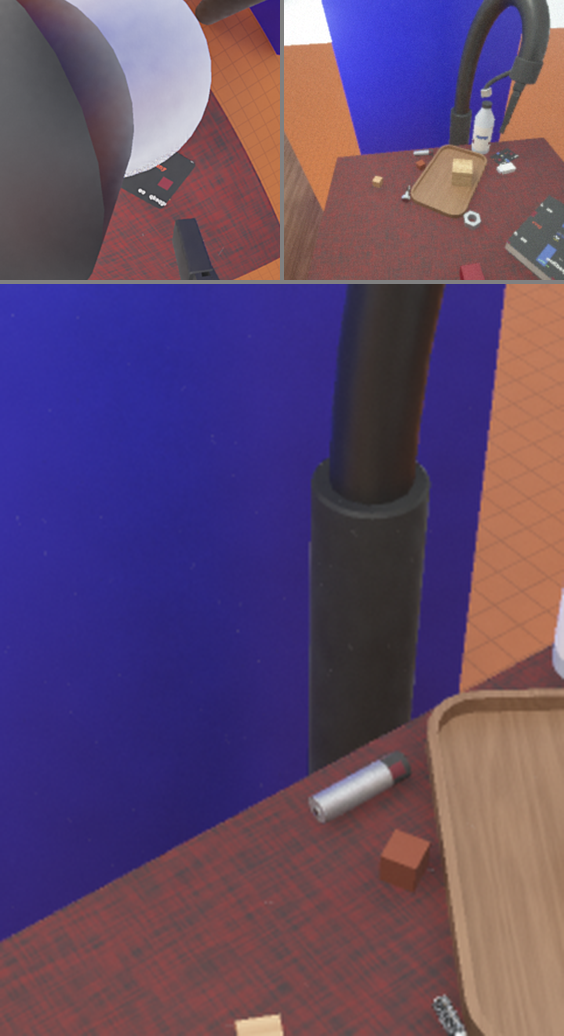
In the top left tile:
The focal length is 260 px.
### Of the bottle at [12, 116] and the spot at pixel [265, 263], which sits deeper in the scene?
The spot at pixel [265, 263]

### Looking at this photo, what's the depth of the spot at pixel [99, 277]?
27.3cm

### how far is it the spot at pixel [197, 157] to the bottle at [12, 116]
20.6cm

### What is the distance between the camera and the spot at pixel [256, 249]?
23.9cm

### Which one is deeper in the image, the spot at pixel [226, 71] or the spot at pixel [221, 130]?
The spot at pixel [226, 71]

